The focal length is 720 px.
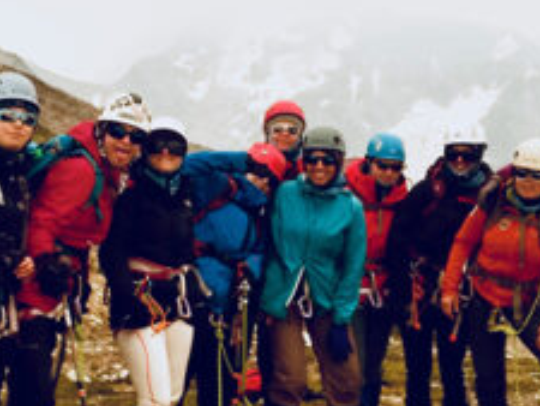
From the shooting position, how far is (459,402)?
377 inches

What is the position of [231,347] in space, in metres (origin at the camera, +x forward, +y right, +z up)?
(8.93, -0.49, -1.83)

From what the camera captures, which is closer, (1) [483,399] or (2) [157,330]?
(2) [157,330]

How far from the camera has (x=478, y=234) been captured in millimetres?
8780

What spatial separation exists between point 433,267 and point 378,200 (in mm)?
1142

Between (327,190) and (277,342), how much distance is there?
189 cm

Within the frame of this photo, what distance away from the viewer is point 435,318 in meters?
9.31

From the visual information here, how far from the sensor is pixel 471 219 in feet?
28.8

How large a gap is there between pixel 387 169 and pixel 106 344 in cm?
1380

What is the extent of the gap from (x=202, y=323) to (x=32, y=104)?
3.14 metres

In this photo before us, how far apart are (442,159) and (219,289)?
344 cm

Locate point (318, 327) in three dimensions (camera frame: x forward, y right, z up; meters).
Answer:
(8.49, 0.57, -1.50)

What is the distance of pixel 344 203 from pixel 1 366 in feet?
13.8

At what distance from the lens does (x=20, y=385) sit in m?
6.82

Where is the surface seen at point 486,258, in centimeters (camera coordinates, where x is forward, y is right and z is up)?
(872, 261, -68)

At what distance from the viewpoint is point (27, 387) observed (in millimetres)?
6825

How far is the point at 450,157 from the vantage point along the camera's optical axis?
9.35 m

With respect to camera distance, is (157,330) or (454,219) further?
(454,219)

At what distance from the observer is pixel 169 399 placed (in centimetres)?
737

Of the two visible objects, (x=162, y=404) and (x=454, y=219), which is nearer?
(x=162, y=404)

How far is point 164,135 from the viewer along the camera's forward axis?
747cm
